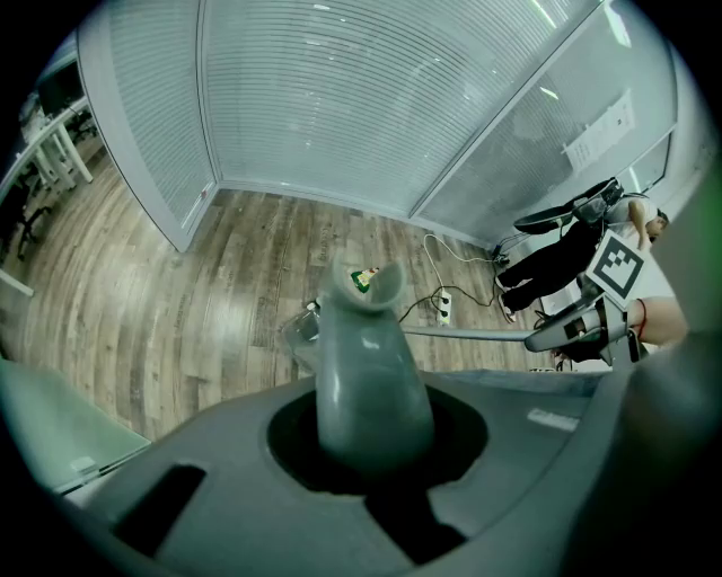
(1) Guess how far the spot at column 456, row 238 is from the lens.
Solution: I'd say 134.9 centimeters.
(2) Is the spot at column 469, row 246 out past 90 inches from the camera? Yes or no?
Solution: no
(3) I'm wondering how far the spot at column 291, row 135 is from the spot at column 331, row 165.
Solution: That's roughly 24.9 centimeters.
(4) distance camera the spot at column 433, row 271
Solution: 107.5 centimeters, roughly.
